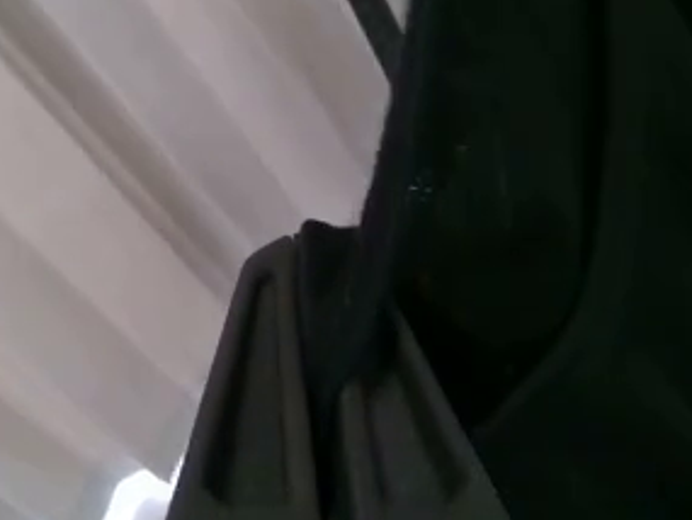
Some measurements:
<question>How much distance separates the camera from the spot at (139, 229)? I need it in m. Roughly is fine.</question>
<answer>Looking through the camera, the spot at (139, 229) is about 1.3 m away.</answer>
<question>The spot at (10, 74) and the spot at (159, 210): how much farther off is the second one? I need it in m. Roughly is fine.</question>
<answer>The additional distance from the camera to the spot at (159, 210), beyond the spot at (10, 74), is 0.2 m.</answer>
<question>Using depth, how far is the spot at (8, 399) from the spot at (353, 59)? I need it in m. Roughly is fine.</question>
<answer>Taking depth into account, the spot at (8, 399) and the spot at (353, 59) are 0.8 m apart.</answer>
<question>Need depth of the spot at (333, 95) from the camera. I need it in m. Roughly is fine.</question>
<answer>Measured from the camera, the spot at (333, 95) is 1.5 m away.</answer>
<question>Q: distance between the spot at (268, 120) and the spot at (10, 74)? I need it in m. Roughly is fine.</question>
<answer>The actual distance between the spot at (268, 120) and the spot at (10, 74) is close to 0.5 m.</answer>
